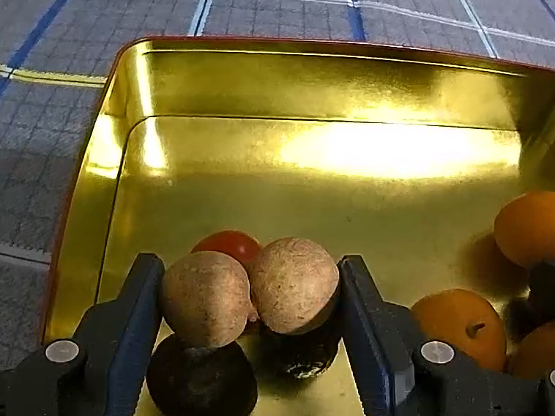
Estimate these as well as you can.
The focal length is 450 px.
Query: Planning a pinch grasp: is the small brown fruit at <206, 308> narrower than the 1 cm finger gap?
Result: no
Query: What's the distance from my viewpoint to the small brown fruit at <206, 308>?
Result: The depth is 10.0 cm.
